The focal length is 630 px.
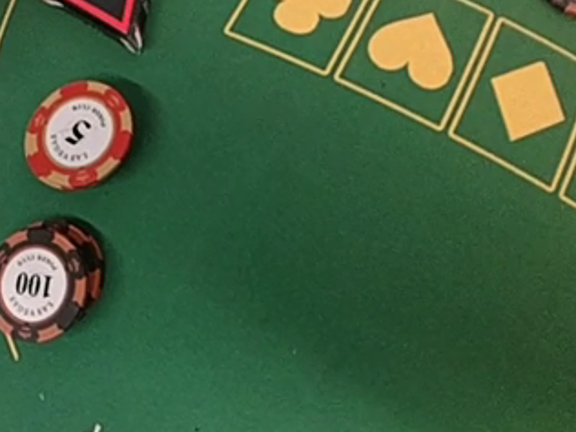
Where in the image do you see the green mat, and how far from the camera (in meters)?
(334, 336), 0.206 meters

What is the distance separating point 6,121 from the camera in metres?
0.231

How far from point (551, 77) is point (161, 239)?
0.157 meters

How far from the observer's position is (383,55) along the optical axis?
0.227 m

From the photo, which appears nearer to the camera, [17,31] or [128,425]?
[128,425]

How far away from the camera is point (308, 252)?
0.212 m

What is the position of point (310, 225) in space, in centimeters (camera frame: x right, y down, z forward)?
(0.8, 0.3, 21.5)

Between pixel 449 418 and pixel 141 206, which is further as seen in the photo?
pixel 141 206

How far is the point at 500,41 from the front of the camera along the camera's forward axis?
0.742 feet

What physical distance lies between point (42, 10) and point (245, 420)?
0.184 m

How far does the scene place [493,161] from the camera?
216mm

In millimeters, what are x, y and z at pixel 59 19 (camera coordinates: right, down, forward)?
(-91, -84, 240)

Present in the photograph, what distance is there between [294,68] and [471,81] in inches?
2.56

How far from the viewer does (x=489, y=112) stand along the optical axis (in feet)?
0.722

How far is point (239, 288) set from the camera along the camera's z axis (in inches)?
8.31

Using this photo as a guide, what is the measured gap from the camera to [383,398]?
0.658 ft

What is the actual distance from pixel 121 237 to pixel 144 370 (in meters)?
0.048

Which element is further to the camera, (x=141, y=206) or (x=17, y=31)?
(x=17, y=31)
